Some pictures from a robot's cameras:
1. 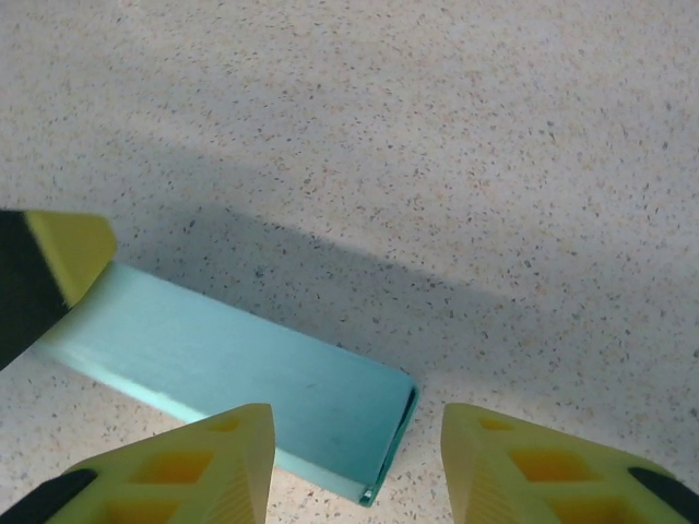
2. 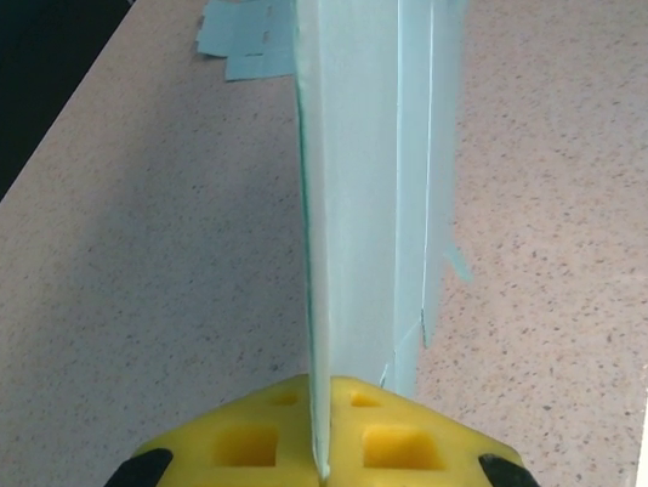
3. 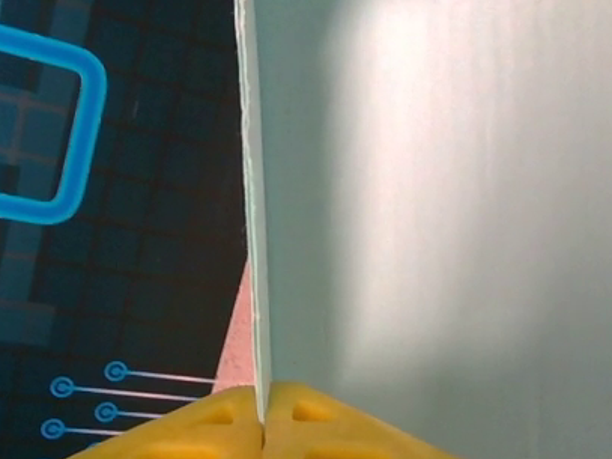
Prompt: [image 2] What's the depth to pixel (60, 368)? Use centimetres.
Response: 46.8 centimeters

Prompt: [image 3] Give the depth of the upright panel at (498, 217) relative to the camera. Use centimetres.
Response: 12.9 centimeters

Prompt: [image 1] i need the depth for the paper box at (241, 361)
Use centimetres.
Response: 14.7 centimeters

